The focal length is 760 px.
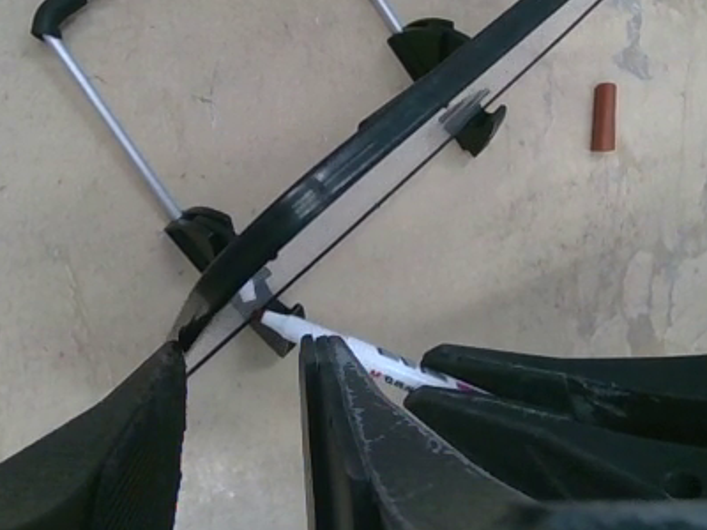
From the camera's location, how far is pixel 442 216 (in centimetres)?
39.2

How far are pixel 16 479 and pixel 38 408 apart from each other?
22.7 centimetres

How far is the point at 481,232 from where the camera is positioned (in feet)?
1.33

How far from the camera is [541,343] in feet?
1.39

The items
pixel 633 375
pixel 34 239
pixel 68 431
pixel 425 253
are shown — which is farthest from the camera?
pixel 425 253

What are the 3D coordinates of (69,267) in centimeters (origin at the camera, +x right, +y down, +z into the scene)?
(-11.2, 0.1, 29.1)

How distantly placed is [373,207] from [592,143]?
6.36 inches

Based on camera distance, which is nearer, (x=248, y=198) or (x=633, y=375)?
(x=633, y=375)

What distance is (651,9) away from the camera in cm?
48.8

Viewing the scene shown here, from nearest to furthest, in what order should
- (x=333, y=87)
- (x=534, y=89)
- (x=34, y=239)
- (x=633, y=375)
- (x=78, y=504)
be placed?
(x=78, y=504), (x=633, y=375), (x=34, y=239), (x=333, y=87), (x=534, y=89)

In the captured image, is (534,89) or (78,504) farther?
(534,89)

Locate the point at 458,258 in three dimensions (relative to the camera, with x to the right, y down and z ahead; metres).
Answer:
(0.053, -0.004, 0.396)

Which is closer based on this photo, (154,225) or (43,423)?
(43,423)

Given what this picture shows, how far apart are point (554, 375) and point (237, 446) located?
0.15 metres

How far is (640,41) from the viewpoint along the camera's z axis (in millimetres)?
481

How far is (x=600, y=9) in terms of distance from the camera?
0.46 metres

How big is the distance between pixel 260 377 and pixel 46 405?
9.1 cm

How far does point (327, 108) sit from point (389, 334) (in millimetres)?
112

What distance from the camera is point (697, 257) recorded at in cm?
50.0

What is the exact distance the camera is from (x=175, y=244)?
31.4 centimetres

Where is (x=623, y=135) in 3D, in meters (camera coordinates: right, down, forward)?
(0.162, -0.079, 0.468)

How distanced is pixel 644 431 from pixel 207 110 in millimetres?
209

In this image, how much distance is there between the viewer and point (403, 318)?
0.38 meters
